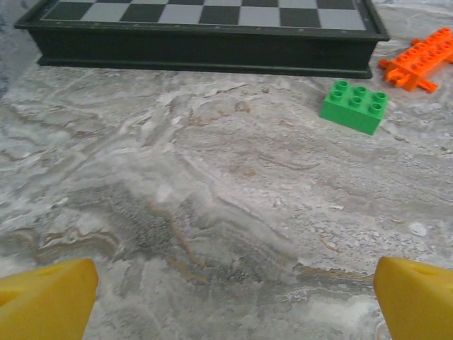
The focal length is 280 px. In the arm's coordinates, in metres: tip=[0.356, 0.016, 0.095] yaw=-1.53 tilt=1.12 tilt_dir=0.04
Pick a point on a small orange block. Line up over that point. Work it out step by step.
Small orange block: pixel (409, 71)
Going straight down, the gripper lands at: (233, 321)
Offset right in the picture ≈ 0.167 m
Offset up in the picture ≈ 0.205 m
Picture right, in the arm's axes = (cos(yaw), sin(yaw)) = (cos(-1.53), sin(-1.53)) = (0.041, -0.999)
Picture up, in the arm's axes = (-sin(yaw), cos(yaw)) = (0.999, 0.041)
Move = offset right · picture right + offset up · picture up = 0.167 · (0.041, -0.999) + 0.205 · (0.999, 0.041) = (0.212, -0.158) m
New position = tip + move = (0.356, 0.016) + (0.212, -0.158) = (0.568, -0.142) m
Length of the move = √(0.212² + (-0.158)²) = 0.264 m
Lined up to begin with (within 0.02 m)? 0.264 ≥ 0.02, so no
